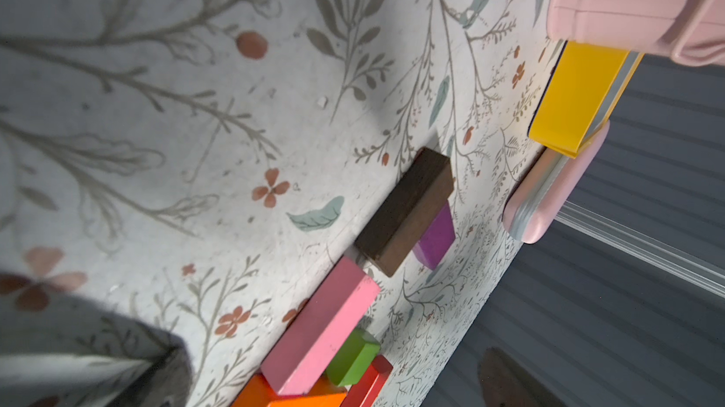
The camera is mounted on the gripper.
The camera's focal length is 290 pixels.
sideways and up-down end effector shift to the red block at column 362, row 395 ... 2.0cm to the right, 14.8cm down
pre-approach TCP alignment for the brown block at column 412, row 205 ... 3.5cm to the right, 2.1cm up
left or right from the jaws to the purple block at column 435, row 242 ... Right
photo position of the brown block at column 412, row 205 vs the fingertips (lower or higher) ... Higher
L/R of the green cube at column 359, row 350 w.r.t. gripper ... Right
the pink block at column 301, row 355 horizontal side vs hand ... Left
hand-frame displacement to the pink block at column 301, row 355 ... 1.6cm to the left, 2.7cm down, 2.2cm forward
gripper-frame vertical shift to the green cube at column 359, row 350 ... 6.4cm down
